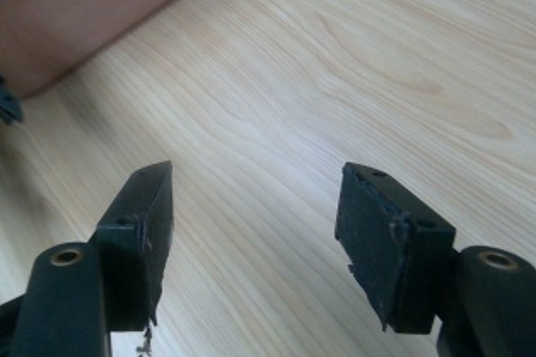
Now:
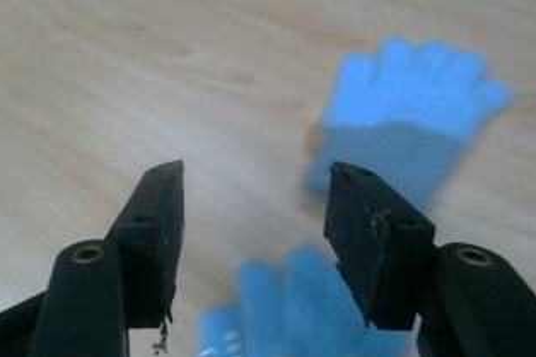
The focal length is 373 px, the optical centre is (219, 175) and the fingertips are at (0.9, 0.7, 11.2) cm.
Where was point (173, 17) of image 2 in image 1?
[476, 81]
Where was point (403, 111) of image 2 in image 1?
out of view
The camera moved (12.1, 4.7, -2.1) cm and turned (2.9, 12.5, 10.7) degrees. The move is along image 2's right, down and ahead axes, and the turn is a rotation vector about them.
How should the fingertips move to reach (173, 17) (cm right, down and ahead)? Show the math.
Same point in image 1: (476, 81)
Lens distortion: small
Without the rotation = (476, 81) rotated by (-2.9, -12.5, -10.7) degrees = (351, 76)
Shift in x = 351 - 173 = 178 px
Pixels from centre = 351 - 219 = 132 px
Depth = (focal length × move right - pixels from centre × move ahead) / shift = (373 × 12.1 - 132 × (-2.1)) / 178 = (4513.3 - (-277.2)) / 178 = 4790.5 / 178 = 26.9 cm
Right of the camera = (x - centre x) × depth / focal length = (173 - 219) × 26.9 / 373 = -3.3 cm
Down from the camera = (y - centre y) × depth / focal length = (17 - 175) × 26.9 / 373 = -11.4 cm
From the fingertips = (right, down, depth) - fingertips = (-3.3, -11.4, 26.9) - (0.9, 0.7, 11.2) = (-4.2, -12.1, 15.7) cm
Would closing now pinch that exact spot? no
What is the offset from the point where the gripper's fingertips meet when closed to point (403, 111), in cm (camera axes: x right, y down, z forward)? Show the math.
Same point in image 1: out of view, so can't triangulate
Depth by eye ≈ 19.8 cm
Right of the camera = (x - centre x) × depth / focal length = (403 - 219) × 19.8 / 373 = 9.8 cm
Down from the camera = (y - centre y) × depth / focal length = (111 - 175) × 19.8 / 373 = -3.4 cm
From the fingertips = (right, down, depth) - fingertips = (9.8, -3.4, 19.8) - (0.9, 0.7, 11.2) = (8.9, -4.1, 8.6) cm
Would closing now pinch that exact spot? no
